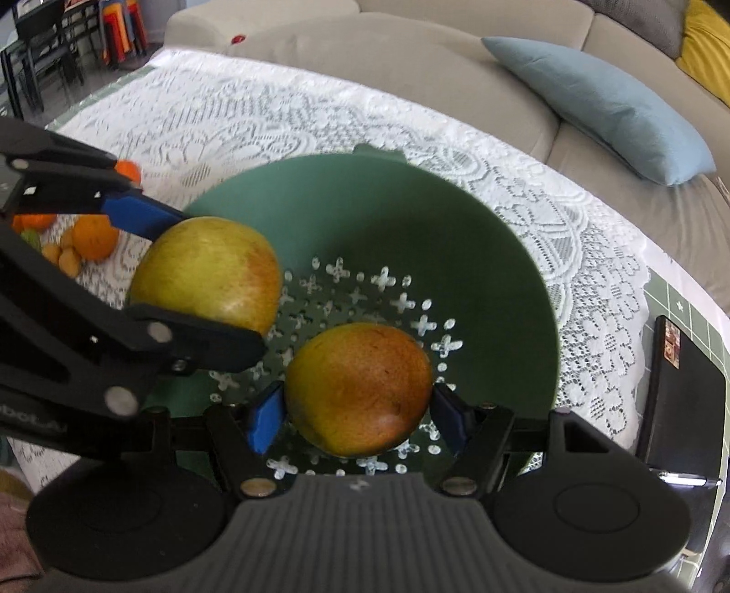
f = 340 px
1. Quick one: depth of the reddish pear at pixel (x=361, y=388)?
12 centimetres
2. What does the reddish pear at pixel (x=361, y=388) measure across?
6 centimetres
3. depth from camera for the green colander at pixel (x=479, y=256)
18 centimetres
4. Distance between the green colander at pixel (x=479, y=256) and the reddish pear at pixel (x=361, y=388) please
11 centimetres
